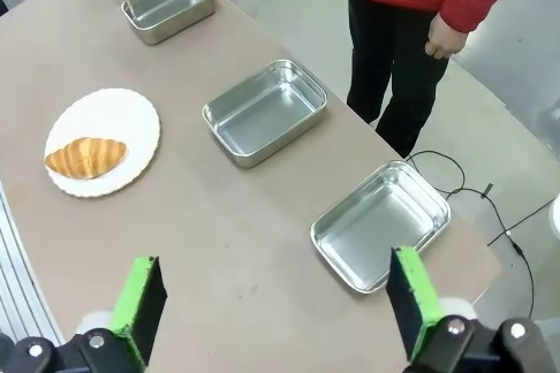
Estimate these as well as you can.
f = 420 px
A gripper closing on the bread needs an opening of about 2.8 inches.
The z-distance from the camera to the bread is 25.7 inches.
